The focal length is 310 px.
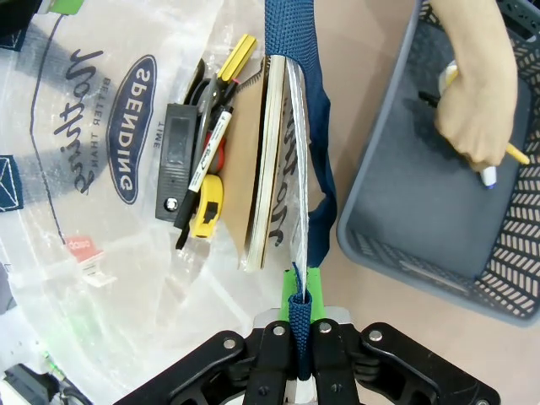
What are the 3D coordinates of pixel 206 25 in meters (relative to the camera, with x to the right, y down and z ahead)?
(-0.082, -0.232, 0.334)

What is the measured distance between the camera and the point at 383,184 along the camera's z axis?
1.073 feet

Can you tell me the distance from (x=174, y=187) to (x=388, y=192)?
23.2cm

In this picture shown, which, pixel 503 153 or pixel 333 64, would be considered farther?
pixel 333 64

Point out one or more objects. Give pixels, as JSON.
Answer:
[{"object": "navy strap", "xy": [319, 110]}]

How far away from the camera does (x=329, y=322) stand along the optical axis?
0.336 ft

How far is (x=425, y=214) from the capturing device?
12.69 inches

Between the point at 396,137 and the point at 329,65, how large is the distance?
0.114 meters

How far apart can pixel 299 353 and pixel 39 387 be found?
850 mm

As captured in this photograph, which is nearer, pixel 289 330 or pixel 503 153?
pixel 289 330

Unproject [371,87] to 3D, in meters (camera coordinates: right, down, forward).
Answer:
(0.117, -0.140, 0.321)

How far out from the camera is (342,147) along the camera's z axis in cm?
33.0

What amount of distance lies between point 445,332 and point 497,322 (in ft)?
0.280

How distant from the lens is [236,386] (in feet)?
0.312

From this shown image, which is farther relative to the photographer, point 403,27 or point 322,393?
point 403,27

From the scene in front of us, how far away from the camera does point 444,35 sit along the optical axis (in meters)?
0.302

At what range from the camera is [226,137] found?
0.309 metres

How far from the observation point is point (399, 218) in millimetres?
327
